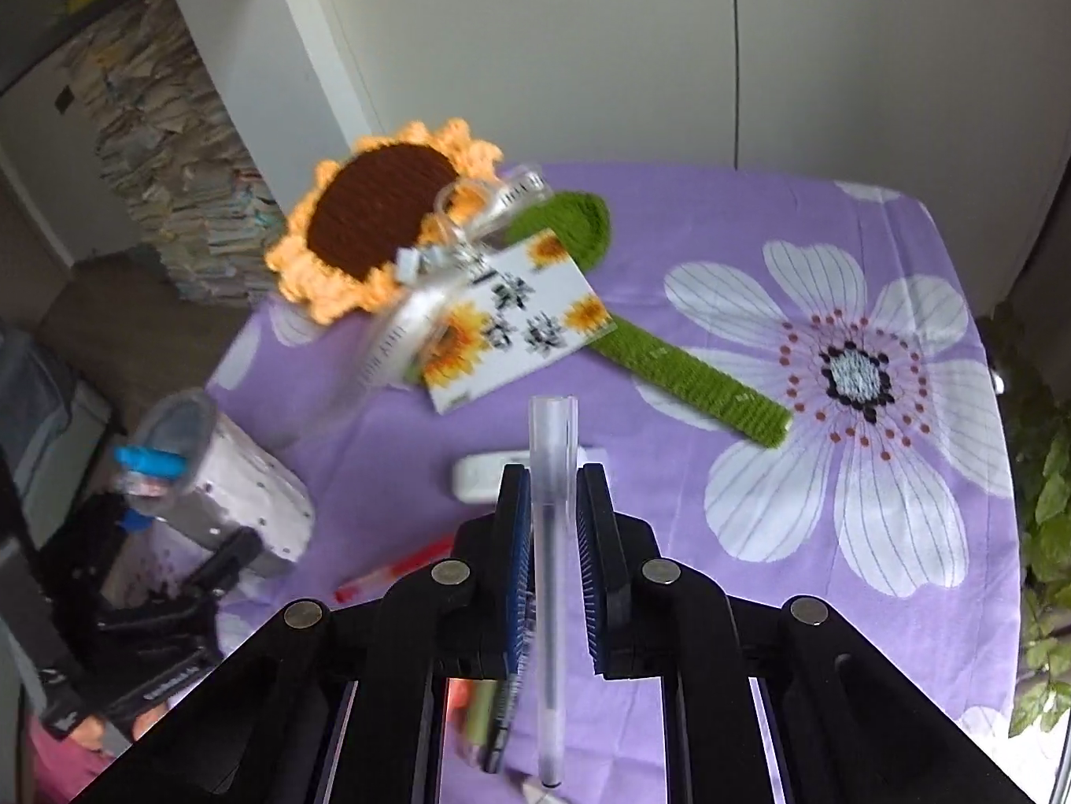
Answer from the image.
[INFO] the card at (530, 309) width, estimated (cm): 9.9
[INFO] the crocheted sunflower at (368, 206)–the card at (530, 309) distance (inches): 5.8
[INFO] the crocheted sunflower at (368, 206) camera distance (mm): 319
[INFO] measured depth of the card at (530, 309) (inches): 11.1
